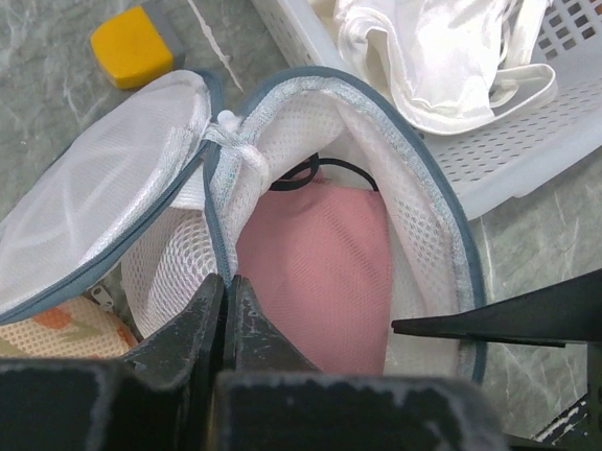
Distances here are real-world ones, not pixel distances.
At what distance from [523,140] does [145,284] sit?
9.42 inches

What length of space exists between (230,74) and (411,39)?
0.129 metres

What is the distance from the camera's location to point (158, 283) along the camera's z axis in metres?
0.167

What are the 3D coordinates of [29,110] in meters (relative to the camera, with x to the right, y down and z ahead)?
(-0.176, -0.075, 0.275)

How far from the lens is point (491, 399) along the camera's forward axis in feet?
1.150

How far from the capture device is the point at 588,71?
346mm

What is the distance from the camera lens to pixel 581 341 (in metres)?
0.145

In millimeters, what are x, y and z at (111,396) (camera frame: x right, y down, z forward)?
(-14, 13, 33)

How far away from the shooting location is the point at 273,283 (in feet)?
0.797

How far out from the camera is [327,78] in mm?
212

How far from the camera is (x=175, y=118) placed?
6.73 inches

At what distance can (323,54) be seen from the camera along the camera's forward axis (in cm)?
22.7

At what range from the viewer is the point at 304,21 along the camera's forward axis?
22.6 cm

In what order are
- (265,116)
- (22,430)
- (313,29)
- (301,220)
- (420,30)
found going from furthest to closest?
(420,30) > (301,220) > (313,29) > (265,116) > (22,430)

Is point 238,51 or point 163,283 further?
point 238,51

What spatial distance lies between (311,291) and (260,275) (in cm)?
2.9

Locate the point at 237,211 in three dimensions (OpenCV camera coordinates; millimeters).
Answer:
(-24, -5, 171)

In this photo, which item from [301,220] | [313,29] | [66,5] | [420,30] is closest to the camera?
[313,29]

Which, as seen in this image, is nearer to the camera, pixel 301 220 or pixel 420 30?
pixel 301 220

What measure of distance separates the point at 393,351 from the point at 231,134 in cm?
13.9

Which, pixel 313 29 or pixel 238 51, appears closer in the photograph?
pixel 313 29

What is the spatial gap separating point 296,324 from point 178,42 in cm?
19.7
